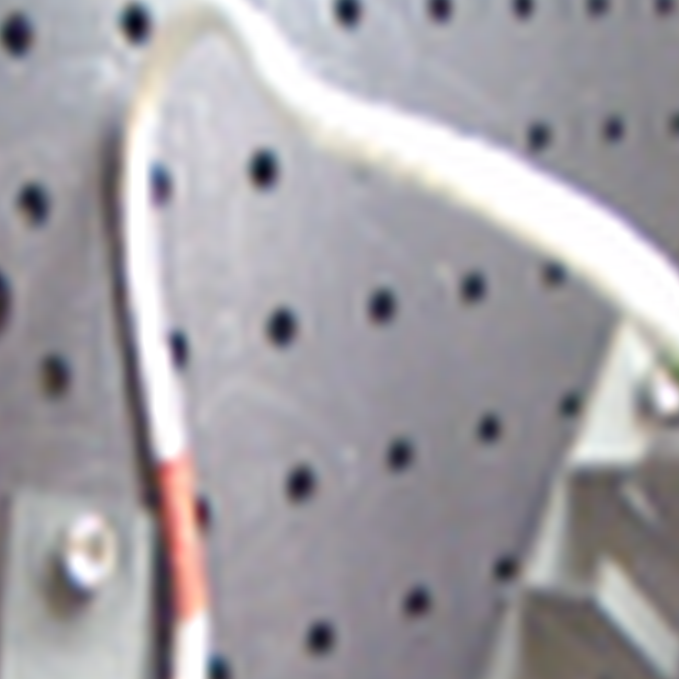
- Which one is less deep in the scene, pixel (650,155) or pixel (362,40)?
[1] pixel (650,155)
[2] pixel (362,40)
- 2
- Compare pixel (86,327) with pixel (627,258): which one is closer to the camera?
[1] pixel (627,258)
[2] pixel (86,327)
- 1
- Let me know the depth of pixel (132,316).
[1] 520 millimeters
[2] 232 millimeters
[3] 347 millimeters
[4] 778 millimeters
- 2
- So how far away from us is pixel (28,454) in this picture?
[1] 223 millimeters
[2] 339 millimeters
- 1
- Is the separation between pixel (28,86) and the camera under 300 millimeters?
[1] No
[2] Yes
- 2
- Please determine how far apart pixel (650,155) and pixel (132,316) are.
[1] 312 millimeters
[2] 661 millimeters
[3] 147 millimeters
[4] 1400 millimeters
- 3
